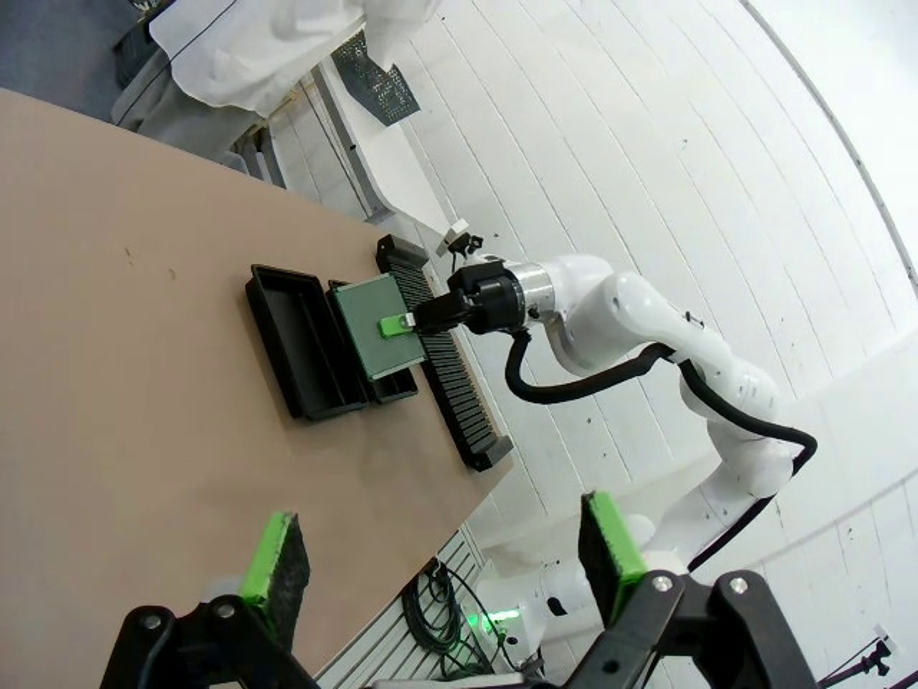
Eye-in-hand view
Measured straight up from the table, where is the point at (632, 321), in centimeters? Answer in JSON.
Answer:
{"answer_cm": 36.8}
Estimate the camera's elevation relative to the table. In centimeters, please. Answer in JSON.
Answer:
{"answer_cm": 34.7}
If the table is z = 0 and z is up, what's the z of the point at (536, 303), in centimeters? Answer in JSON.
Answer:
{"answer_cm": 26.6}
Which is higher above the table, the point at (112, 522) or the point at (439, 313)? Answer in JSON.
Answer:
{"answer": "point at (439, 313)"}
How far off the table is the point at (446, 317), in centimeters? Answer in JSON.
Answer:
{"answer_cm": 17.2}
